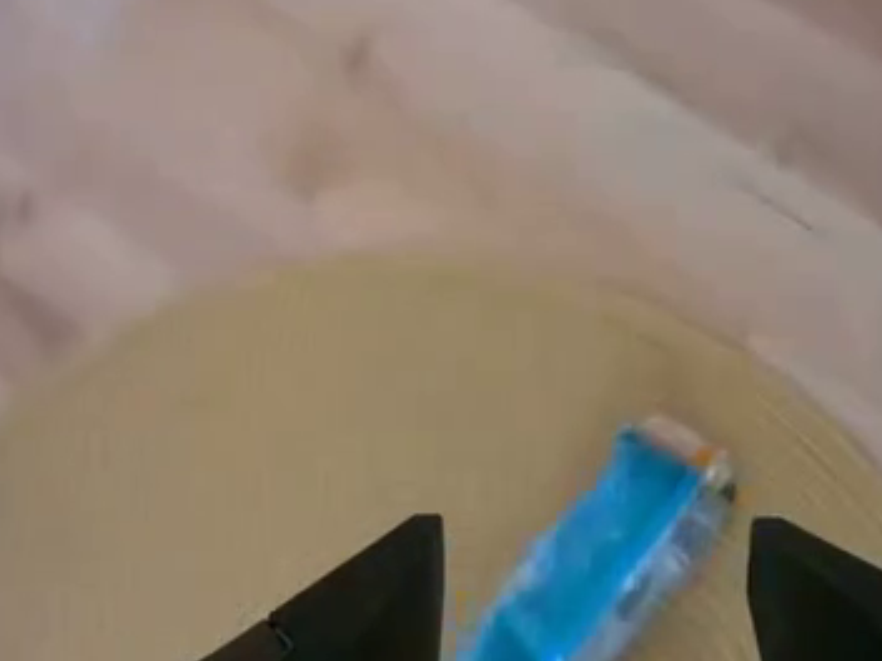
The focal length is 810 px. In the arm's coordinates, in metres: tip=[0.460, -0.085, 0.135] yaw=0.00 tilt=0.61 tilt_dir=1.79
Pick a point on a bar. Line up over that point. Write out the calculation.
Bar: pixel (580, 612)
Where the gripper would land: (626, 576)
Error right in the image ≈ -0.012 m
Error up in the image ≈ -0.009 m
Image right, in the arm's axes = (cos(yaw), sin(yaw)) = (cos(0.00), sin(0.00)) = (1.000, 0.000)
Image up, in the arm's axes = (-sin(yaw), cos(yaw)) = (0.000, 1.000)
Move = error right × image right + error up × image up = -0.012 × (1.000, 0.000) + (-0.009) × (0.000, 1.000) = (-0.012, -0.009) m
Goal = tip + move = (0.460, -0.085) + (-0.012, -0.009) = (0.448, -0.094) m
Distance to move = √((-0.012)² + (-0.009)²) = 0.015 m
Lined up to begin with (within 0.02 m)? 0.015 < 0.02, so yes
